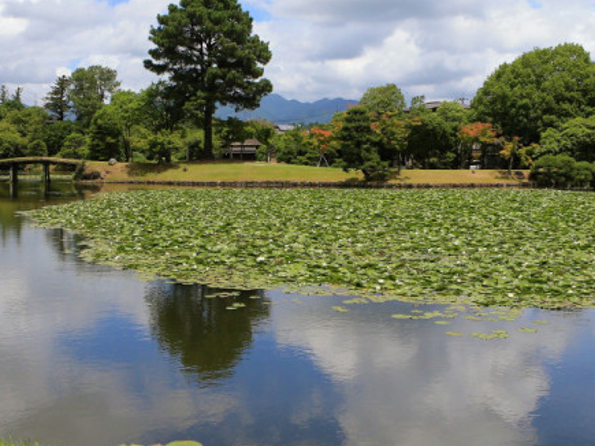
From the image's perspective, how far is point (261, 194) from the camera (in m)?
35.8

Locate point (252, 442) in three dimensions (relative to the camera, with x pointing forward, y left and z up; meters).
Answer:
(7.21, 0.49, -2.32)

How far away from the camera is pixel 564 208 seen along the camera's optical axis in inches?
1021

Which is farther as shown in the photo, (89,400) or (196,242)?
(196,242)

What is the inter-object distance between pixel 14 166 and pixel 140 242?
4954 cm

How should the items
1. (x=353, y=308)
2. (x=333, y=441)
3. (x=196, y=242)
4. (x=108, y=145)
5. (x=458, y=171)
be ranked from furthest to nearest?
(x=108, y=145)
(x=458, y=171)
(x=196, y=242)
(x=353, y=308)
(x=333, y=441)

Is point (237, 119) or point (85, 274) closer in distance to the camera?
point (85, 274)

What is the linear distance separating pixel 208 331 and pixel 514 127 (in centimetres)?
5646

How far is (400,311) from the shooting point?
1218cm

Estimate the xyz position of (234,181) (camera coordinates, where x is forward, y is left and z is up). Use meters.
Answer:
(51.82, 5.02, 3.39)

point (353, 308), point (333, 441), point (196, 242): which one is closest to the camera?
point (333, 441)

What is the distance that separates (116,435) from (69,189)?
49.6m

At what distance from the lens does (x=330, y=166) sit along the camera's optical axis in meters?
63.8

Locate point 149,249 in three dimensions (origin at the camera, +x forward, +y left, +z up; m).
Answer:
(18.89, 4.26, -0.74)

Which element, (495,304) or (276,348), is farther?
(495,304)

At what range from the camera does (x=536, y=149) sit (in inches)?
2216

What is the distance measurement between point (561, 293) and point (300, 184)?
37914 millimetres

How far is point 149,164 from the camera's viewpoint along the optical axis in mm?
57697

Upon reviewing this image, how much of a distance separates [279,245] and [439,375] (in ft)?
30.9

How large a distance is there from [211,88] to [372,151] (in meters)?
15.6

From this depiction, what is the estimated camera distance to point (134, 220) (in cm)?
2512

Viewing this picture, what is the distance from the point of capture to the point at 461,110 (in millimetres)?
74678

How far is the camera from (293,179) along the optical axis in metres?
51.3
